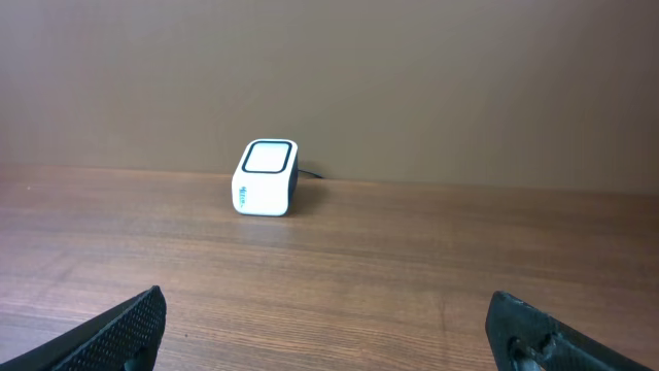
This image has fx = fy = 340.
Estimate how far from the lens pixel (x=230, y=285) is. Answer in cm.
38.0 cm
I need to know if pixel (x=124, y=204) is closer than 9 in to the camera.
no
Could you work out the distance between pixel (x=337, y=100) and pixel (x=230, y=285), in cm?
35.9 cm
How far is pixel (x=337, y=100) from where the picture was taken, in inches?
23.1 in
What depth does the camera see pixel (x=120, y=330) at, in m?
0.075 m
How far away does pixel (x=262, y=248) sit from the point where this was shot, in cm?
44.5 cm
